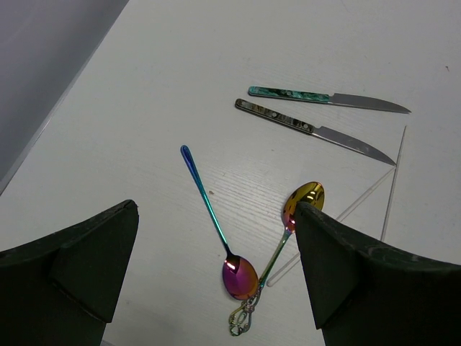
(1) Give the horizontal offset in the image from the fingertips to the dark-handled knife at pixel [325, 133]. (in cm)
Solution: 14.4 centimetres to the right
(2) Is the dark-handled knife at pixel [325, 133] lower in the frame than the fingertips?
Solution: no
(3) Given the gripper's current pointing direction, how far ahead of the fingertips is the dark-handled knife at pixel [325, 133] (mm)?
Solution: about 213 millimetres
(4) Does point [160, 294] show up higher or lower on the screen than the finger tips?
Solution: lower
